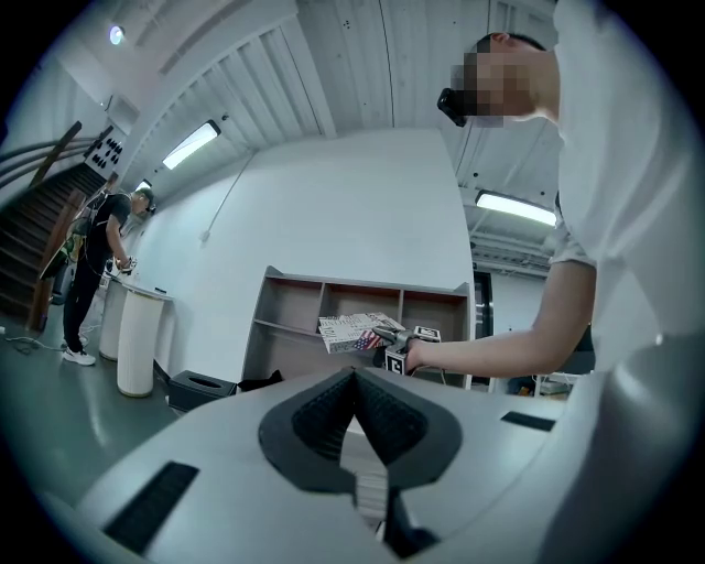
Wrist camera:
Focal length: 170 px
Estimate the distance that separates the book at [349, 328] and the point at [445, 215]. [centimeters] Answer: 82.6 cm
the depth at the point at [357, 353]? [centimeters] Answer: 68.4 cm
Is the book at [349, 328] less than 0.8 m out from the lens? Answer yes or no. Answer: yes
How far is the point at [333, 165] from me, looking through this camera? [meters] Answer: 1.146 m
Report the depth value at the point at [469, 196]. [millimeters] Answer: 1710 mm
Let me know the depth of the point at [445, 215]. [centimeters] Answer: 83.3 cm
